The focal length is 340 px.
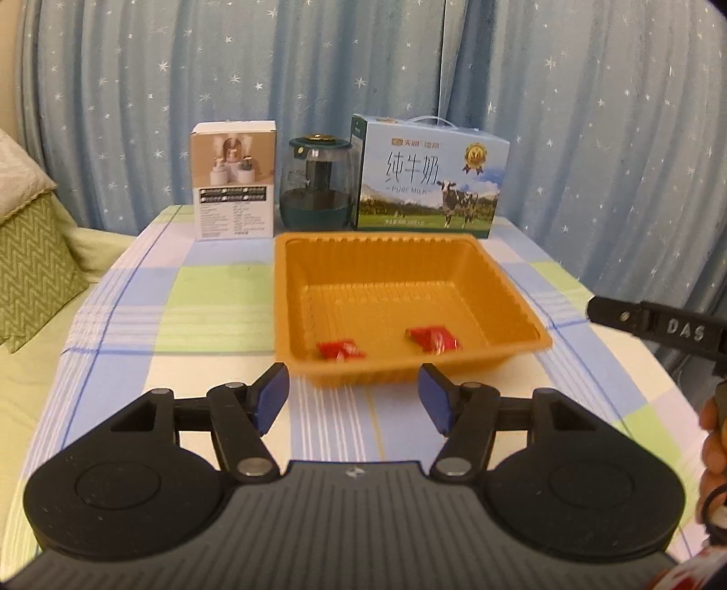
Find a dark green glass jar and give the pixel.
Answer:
(317,184)

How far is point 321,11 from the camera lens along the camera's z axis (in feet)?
1.932

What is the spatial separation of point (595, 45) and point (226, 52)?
93.7 cm

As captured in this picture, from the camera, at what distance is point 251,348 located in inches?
13.66

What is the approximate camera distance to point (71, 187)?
0.898 metres

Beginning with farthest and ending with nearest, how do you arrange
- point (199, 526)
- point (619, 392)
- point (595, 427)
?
point (619, 392)
point (595, 427)
point (199, 526)

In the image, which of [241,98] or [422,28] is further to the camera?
[241,98]

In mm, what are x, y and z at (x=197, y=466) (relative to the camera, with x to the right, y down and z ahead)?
(-31, 36, 56)

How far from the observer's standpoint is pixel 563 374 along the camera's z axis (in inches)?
13.76

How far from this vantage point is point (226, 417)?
0.078 m

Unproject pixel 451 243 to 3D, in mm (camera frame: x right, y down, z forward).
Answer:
(132, -60, 449)

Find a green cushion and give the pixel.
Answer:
[32,268]

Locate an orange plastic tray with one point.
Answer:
(296, 291)

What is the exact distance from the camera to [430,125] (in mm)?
530

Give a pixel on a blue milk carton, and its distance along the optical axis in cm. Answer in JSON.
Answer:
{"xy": [430, 179], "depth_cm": 55.5}

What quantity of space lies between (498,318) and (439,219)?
275 mm

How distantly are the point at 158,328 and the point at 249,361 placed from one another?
12.6 cm

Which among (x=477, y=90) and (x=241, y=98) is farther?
(x=241, y=98)

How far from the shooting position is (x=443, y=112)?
65.9 centimetres

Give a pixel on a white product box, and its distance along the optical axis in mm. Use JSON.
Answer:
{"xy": [234, 179], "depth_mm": 490}

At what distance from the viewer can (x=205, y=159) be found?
1.510ft

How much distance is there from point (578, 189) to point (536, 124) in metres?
0.216
